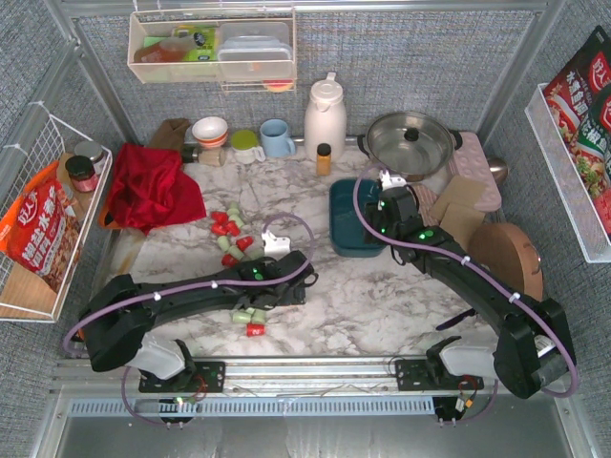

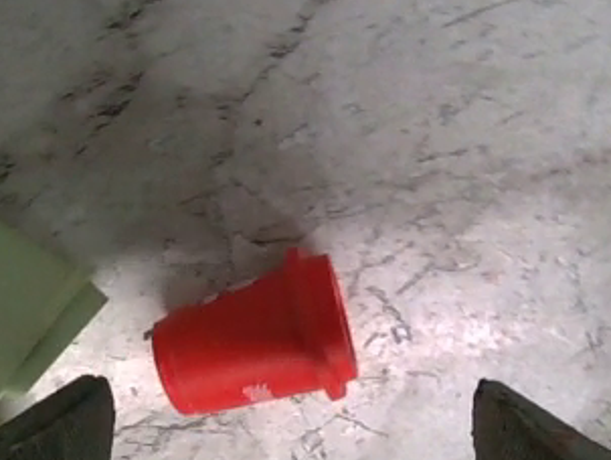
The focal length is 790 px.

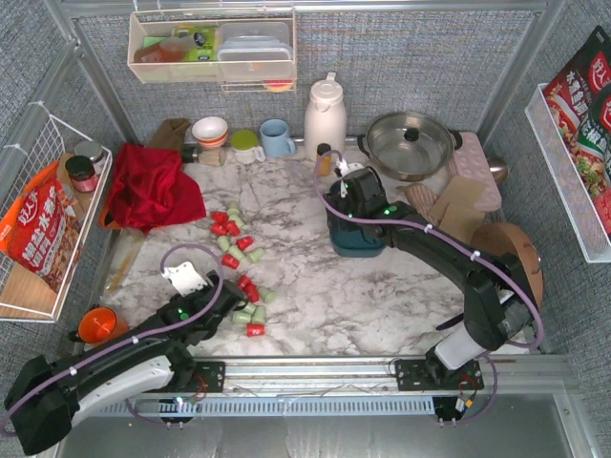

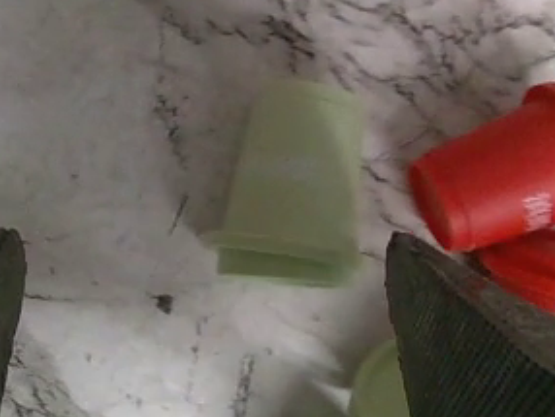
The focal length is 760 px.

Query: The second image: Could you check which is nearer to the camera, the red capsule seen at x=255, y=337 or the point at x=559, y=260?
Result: The red capsule seen at x=255, y=337
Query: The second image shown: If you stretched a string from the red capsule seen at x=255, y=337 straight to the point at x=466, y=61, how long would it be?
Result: 8.3cm
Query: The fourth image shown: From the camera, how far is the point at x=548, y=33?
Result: 20.7cm
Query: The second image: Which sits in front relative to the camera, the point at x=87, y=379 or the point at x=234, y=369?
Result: The point at x=87, y=379
